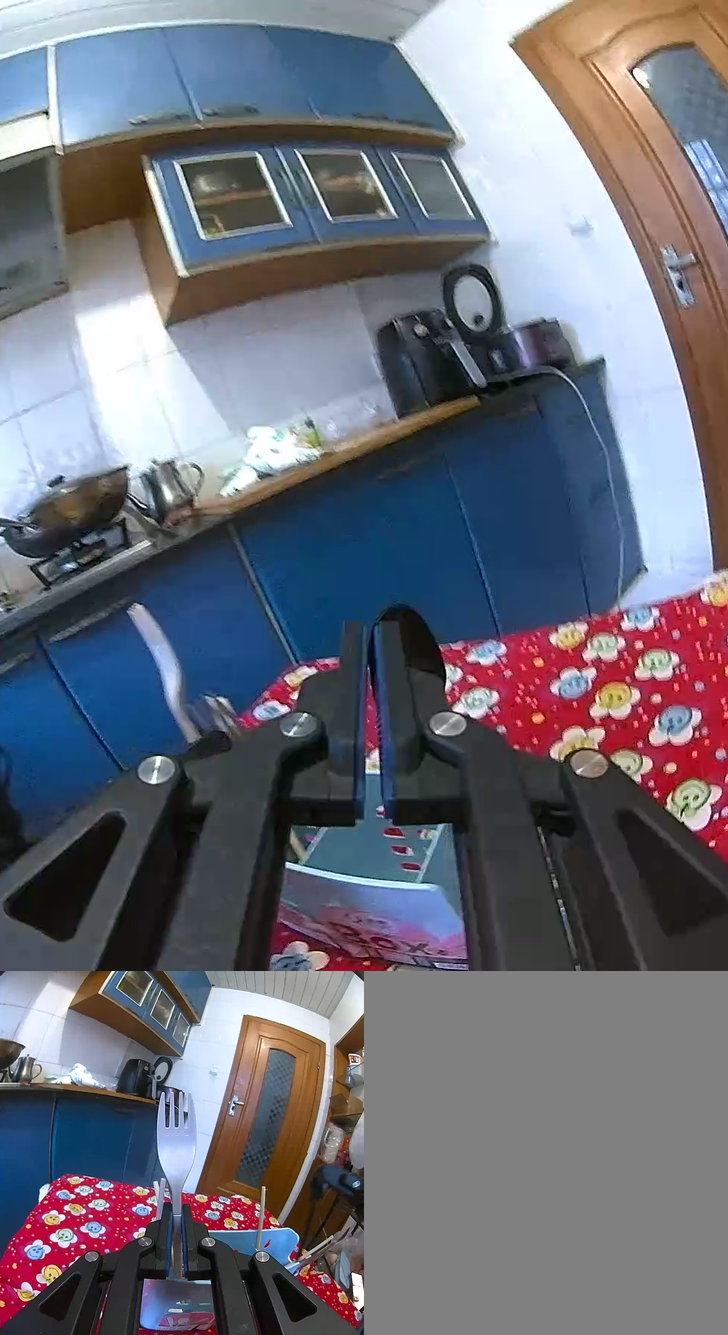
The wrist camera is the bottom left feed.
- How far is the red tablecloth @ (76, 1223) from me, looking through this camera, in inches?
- 8.8 inches.
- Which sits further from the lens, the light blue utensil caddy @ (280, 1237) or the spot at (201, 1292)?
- The light blue utensil caddy @ (280, 1237).
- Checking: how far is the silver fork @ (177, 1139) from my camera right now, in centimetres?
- 11.3 centimetres.
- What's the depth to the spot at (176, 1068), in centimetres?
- 155.8 centimetres.
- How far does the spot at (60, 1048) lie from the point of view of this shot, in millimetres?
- 702 millimetres.
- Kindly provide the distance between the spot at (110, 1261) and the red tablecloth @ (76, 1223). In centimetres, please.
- 22.4 centimetres.
